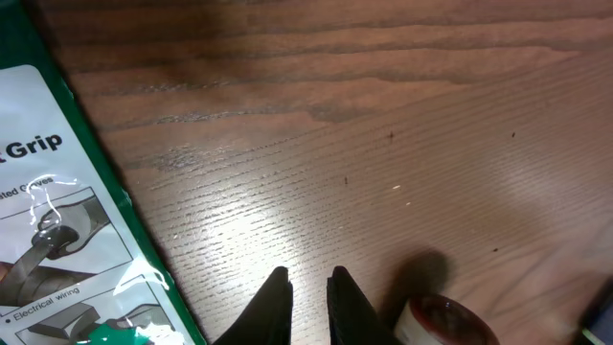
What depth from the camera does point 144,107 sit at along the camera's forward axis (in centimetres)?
13.5

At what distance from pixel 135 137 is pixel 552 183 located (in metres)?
0.313

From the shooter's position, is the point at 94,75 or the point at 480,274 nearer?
the point at 94,75

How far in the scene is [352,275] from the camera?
21.5 cm

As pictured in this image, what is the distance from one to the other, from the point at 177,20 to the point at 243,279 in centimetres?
13.9

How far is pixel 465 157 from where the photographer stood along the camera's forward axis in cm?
21.6

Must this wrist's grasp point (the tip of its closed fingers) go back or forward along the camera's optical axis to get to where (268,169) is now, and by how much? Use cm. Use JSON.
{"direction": "forward", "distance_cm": 7.1}

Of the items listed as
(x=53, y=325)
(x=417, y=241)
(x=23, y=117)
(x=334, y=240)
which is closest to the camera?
(x=23, y=117)

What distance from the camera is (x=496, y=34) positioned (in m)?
0.190

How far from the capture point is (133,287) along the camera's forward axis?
14.5cm

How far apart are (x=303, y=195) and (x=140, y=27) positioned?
0.364ft

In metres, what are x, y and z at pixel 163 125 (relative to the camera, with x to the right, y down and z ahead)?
(-0.066, -0.021, 0.141)

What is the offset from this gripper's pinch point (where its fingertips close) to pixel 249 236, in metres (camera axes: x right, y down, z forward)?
(-0.033, 0.002, 0.080)

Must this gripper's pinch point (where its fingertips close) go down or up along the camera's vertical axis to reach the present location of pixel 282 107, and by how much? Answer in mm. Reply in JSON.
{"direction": "up", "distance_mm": 66}

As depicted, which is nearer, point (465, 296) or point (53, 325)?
point (53, 325)

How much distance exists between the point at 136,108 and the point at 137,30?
3.2cm

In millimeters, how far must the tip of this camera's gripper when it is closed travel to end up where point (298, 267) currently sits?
104

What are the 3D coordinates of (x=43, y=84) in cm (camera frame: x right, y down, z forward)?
(-9.7, -3.2, 11.2)

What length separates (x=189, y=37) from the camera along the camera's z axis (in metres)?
0.133

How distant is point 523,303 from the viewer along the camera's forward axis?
12.42 inches

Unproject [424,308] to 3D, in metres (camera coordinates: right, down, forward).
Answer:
(0.081, 0.094, 0.215)

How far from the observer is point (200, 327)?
0.184 metres

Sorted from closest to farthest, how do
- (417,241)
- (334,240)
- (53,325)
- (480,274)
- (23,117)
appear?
(23,117), (53,325), (334,240), (417,241), (480,274)

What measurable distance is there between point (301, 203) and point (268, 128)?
0.158 ft

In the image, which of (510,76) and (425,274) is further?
(425,274)

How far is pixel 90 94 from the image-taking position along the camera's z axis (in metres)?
0.127
